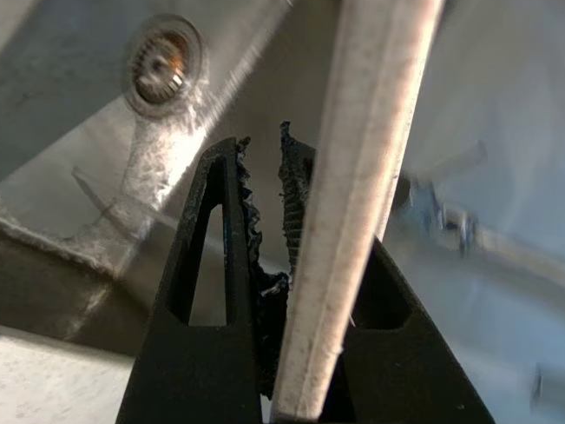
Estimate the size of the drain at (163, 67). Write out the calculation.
Actual span ≈ 11.6 cm
Opposite edges: (151, 116), (176, 16)
Span in the image = √((176 − 151)² + (116 − 16)²) = 103 px
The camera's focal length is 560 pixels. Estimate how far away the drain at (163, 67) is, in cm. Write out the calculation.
Distance = focal length × actual span / span in the image = 560 × 11.6 / 103 = 63.1 cm
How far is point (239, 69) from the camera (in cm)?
71.3
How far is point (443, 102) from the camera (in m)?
0.668
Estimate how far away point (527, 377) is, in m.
0.539
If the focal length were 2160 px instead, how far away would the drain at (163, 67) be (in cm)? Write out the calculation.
Distance = focal length × actual span / span in the image = 2160 × 11.6 / 103 = 243.3 cm
